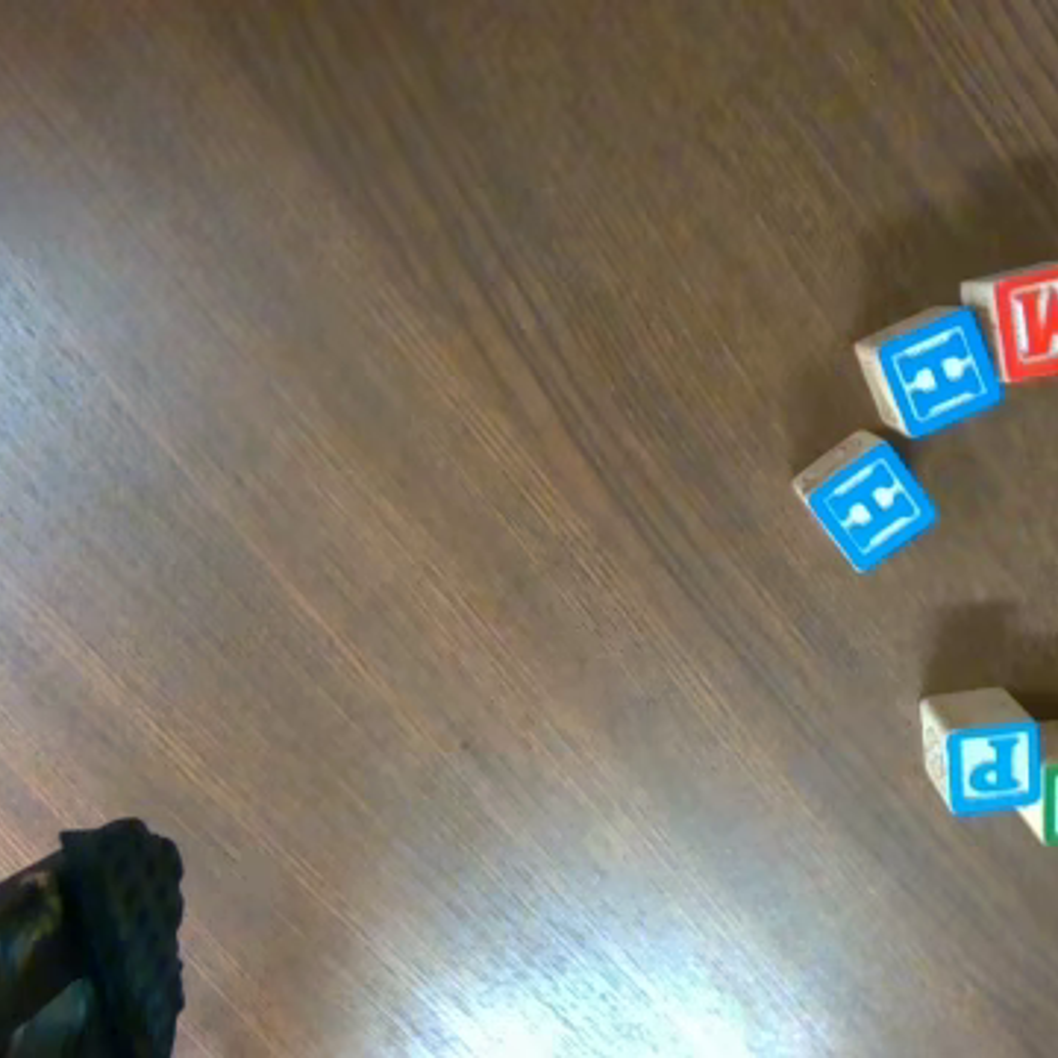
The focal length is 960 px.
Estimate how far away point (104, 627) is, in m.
0.331
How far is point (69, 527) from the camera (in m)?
0.322
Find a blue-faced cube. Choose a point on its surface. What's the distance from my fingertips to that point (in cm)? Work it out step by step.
Where the fingertips would meet: pixel (638, 869), depth ~ 9.5 cm
Blue-faced cube: pixel (865, 498), depth ~ 29.0 cm
Ahead = object depth - fingertip depth = 29.0 - 9.5 = 19.5 cm
Right of the fingertips ~ 6.7 cm
Down from the fingertips ~ -4.4 cm
Total distance = sqrt(ahead**2 + right**2 + down**2) = sqrt(19.5**2 + 6.7**2 + (-4.4)**2) = 21.1 cm
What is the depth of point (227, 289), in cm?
30.4
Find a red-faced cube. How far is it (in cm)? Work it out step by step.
Location: (1035, 304)
Opposite edges: (1024, 268), (1047, 374)
Span in pixels = sqrt((1047 - 1024)**2 + (374 - 268)**2) = 108 px
Actual span ~ 3.2 cm
Depth = focal length * actual span / span in pixels = 960 * 3.2 / 108 = 28.4 cm
